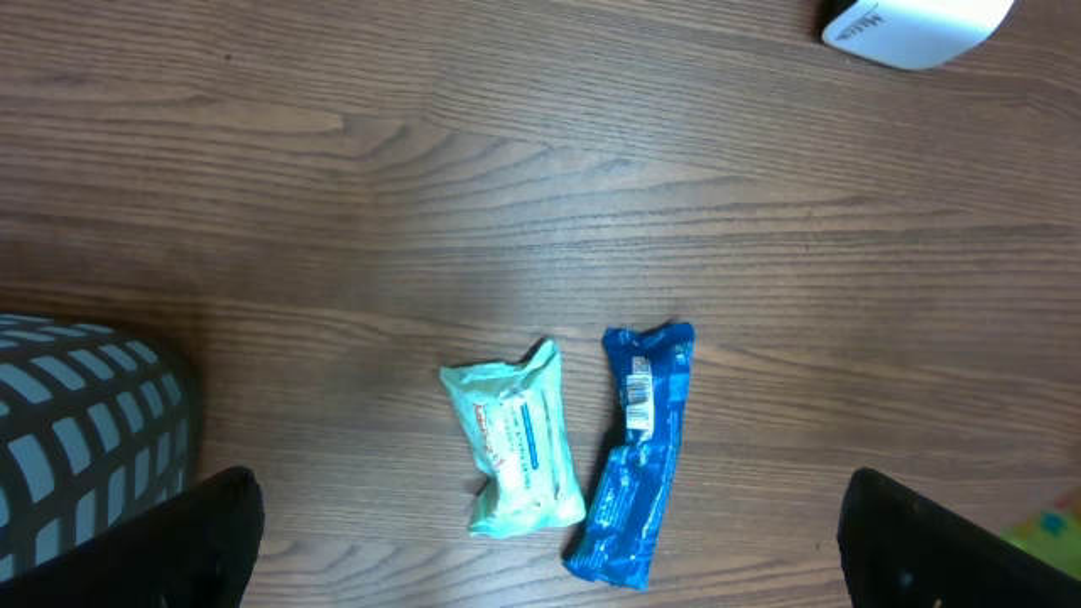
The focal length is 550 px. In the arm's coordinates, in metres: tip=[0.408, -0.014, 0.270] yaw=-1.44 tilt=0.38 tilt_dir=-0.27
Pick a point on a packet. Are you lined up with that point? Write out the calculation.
Packet: at (504, 394)
Spot straight below the gripper: (477, 311)
Gap right in the picture ≈ 0.016 m
Gap up in the picture ≈ -0.050 m
Picture right, in the arm's axes = (cos(yaw), sin(yaw)) = (cos(-1.44), sin(-1.44)) = (0.130, -0.991)
Picture up, in the arm's axes = (-sin(yaw), cos(yaw)) = (0.991, 0.130)
Move = gap right × picture right + gap up × picture up = 0.016 × (0.130, -0.991) + (-0.050) × (0.991, 0.130) = (-0.047, -0.022) m
Target = tip + move = (0.408, -0.014) + (-0.047, -0.022) = (0.361, -0.036) m
Length of the move = √((-0.047)² + (-0.022)²) = 0.052 m
Lined up (within 0.02 m)? 0.052 ≥ 0.02, so no
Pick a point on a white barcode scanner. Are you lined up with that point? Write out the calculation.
White barcode scanner: at (909, 34)
Spot straight below the gripper: (477, 311)
Gap right in the picture ≈ 0.268 m
Gap up in the picture ≈ 0.180 m
Picture right, in the arm's axes = (cos(yaw), sin(yaw)) = (cos(-1.44), sin(-1.44)) = (0.130, -0.991)
Picture up, in the arm's axes = (-sin(yaw), cos(yaw)) = (0.991, 0.130)
Move = gap right × picture right + gap up × picture up = 0.268 × (0.130, -0.991) + 0.180 × (0.991, 0.130) = (0.213, -0.242) m
Target = tip + move = (0.408, -0.014) + (0.213, -0.242) = (0.621, -0.256) m
Length of the move = √(0.213² + (-0.242)²) = 0.322 m
Lined up (within 0.02 m)? 0.322 ≥ 0.02, so no
